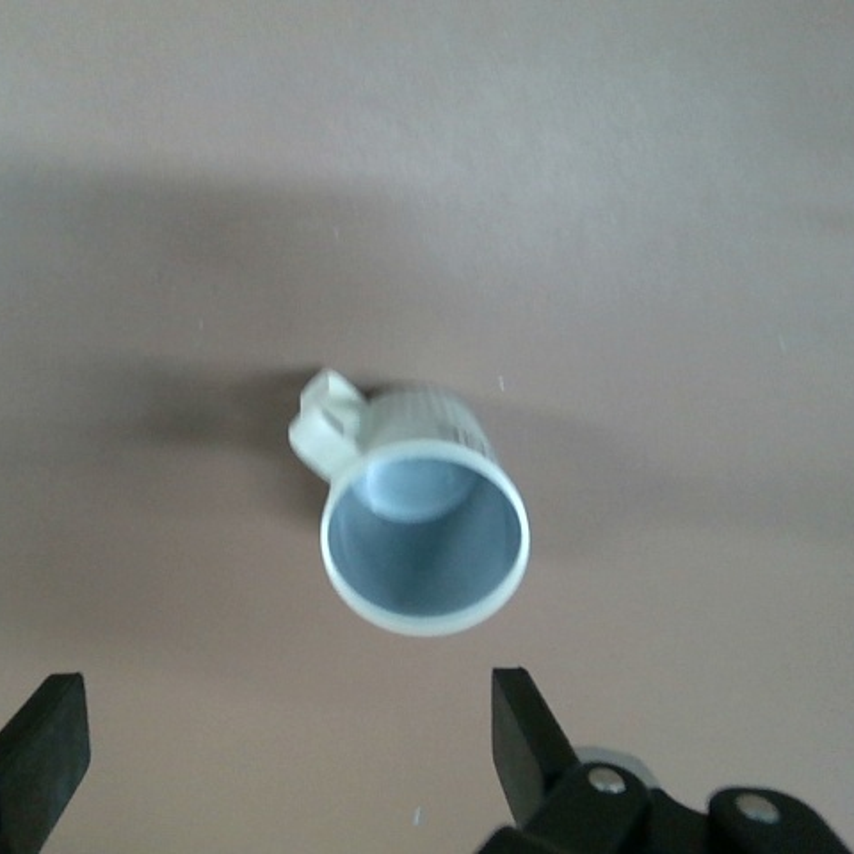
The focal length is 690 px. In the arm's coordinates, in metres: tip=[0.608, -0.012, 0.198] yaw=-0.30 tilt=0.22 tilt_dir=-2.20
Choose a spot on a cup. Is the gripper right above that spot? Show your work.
Cup: at (426, 532)
Going straight down, the gripper lands at: (331, 469)
Error right in the image ≈ 0.045 m
Error up in the image ≈ -0.055 m
Image right, in the arm's axes = (cos(yaw), sin(yaw)) = (cos(-0.30), sin(-0.30)) = (0.955, -0.296)
Image up, in the arm's axes = (-sin(yaw), cos(yaw)) = (0.296, 0.955)
Move = error right × image right + error up × image up = 0.045 × (0.955, -0.296) + (-0.055) × (0.296, 0.955) = (0.027, -0.066) m
New position = tip + move = (0.608, -0.012) + (0.027, -0.066) = (0.635, -0.078) m
Distance to move = √(0.027² + (-0.066)²) = 0.071 m
Lined up (within 0.02 m)? 0.071 ≥ 0.02, so no
